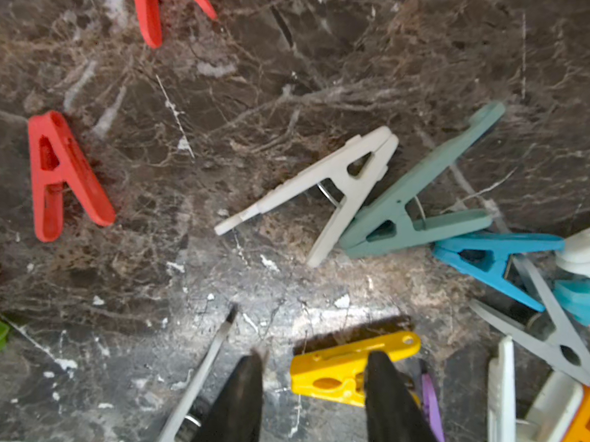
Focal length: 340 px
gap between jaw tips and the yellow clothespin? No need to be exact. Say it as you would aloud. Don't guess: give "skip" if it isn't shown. five centimetres
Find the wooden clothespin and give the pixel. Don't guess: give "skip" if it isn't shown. skip
